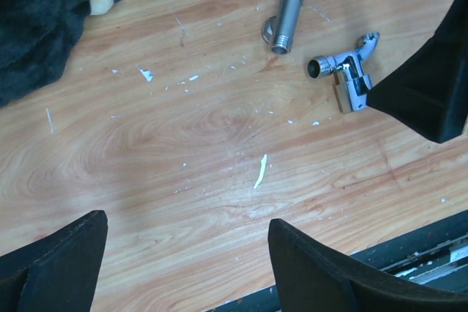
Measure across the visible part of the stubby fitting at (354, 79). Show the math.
True size ≈ 5.3 cm
Edge pixels: (343, 53), (367, 107)
Size in the image = √((367 - 343)² + (107 - 53)²) = 59 px
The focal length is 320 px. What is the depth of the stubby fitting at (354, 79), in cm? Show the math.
Distance = focal length · true size / size in the image = 320 · 5.3 / 59 = 28.7 cm
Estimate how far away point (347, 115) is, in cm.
31.5
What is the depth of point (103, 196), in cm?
28.9
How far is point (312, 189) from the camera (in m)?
0.32
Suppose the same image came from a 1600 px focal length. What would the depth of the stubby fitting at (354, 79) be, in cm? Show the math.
Distance = focal length · true size / size in the image = 1600 · 5.3 / 59 = 143.7 cm
